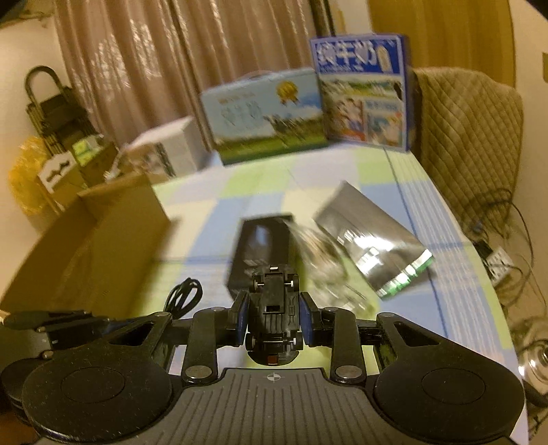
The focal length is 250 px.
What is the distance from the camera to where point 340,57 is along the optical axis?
459 mm

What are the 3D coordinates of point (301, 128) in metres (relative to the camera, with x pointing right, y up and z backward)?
(0.066, 0.258, -0.570)

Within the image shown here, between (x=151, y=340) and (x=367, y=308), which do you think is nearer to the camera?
(x=151, y=340)

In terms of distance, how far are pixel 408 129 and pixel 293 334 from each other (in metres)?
0.55

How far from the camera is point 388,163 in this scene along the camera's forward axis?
50.2 centimetres

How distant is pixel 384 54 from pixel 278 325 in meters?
0.55

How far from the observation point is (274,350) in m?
0.12

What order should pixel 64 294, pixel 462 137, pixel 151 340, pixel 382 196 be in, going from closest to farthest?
pixel 151 340, pixel 64 294, pixel 382 196, pixel 462 137

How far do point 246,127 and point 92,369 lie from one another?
1.974ft

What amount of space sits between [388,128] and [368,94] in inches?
3.55

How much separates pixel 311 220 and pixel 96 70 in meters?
1.94

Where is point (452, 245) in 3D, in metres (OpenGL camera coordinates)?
(0.260, -0.012, -0.306)

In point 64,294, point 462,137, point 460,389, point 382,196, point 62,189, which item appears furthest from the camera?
point 62,189

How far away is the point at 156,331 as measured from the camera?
0.07 meters

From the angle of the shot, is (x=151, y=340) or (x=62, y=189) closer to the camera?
(x=151, y=340)

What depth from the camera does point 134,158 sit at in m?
0.61

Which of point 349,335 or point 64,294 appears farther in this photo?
point 64,294

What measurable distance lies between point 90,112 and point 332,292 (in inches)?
85.81

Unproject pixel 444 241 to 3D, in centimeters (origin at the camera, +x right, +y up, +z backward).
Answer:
(25.1, -0.6, -31.7)

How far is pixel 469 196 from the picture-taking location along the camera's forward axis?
623 millimetres

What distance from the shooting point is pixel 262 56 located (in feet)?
3.96

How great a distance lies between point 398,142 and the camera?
516mm

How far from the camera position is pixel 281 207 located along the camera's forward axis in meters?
0.46
